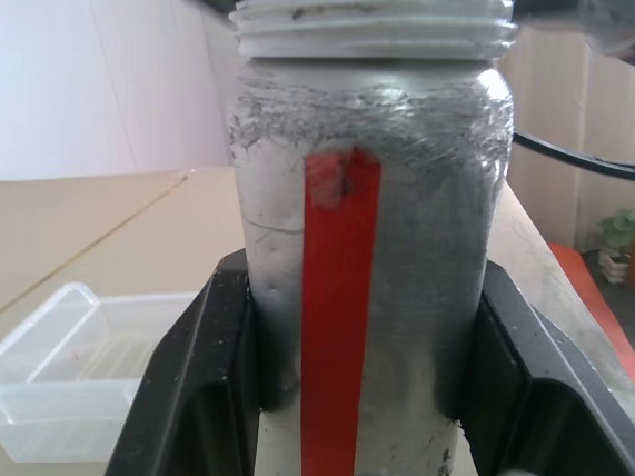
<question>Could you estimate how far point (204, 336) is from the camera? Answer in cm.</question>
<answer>6.5 cm</answer>
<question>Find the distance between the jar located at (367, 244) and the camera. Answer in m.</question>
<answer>0.059 m</answer>
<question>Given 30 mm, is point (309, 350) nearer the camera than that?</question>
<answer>no</answer>
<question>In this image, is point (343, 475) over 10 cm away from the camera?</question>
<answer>no</answer>
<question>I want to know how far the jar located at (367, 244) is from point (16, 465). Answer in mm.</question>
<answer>234 mm</answer>
